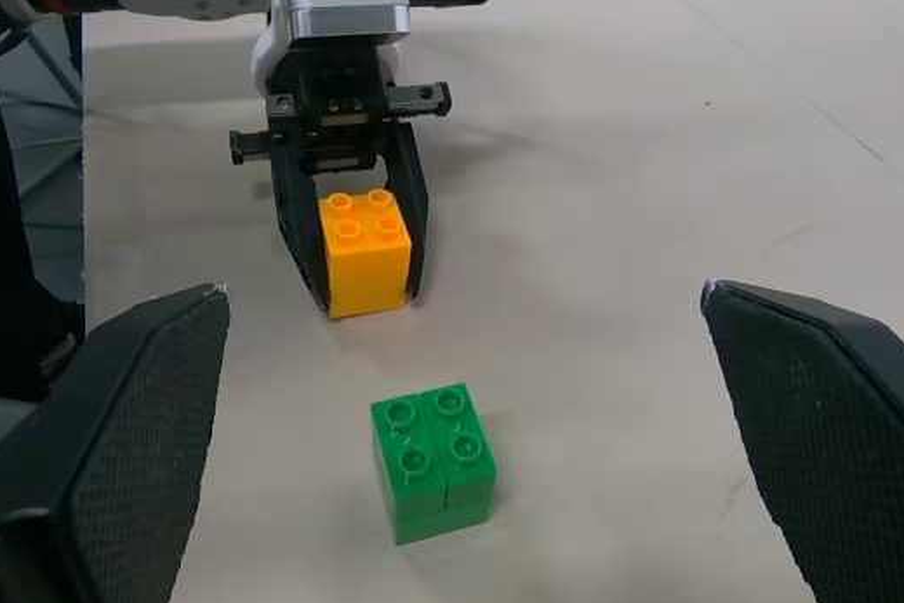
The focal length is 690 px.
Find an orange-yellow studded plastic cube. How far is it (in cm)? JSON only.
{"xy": [362, 225], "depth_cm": 25.6}
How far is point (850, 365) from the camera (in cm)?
7.1
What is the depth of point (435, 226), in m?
0.307
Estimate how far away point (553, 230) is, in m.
0.305
